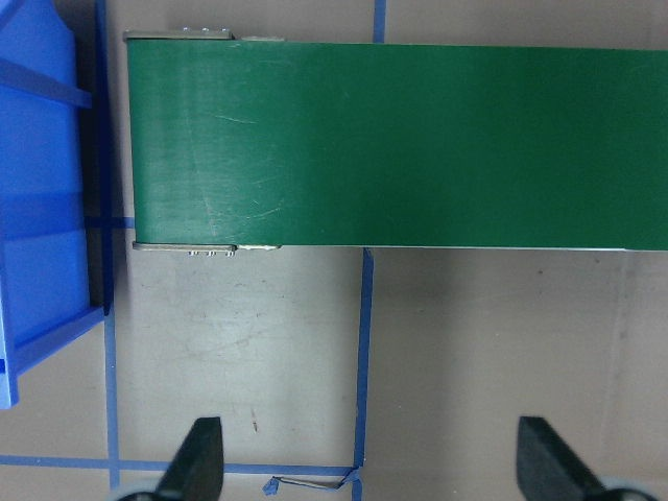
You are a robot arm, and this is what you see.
Q1. is the point at (310, 450) nearer to camera compared to the point at (52, 45)
A1. nope

Q2. Checking: how far is the point at (146, 26) from my camera right now? Roughly is fine.
A2. 0.42 m

Q3. In this photo, does the point at (52, 153) lie less than 0.87 m from the point the shot was taken from?
A3. yep

Q4. How far is the point at (134, 480) from me, looking through this camera? Roughly is fine.
A4. 0.48 m

Q5. In this image, which is closer: the point at (533, 313) or the point at (139, 139)?
A5. the point at (139, 139)

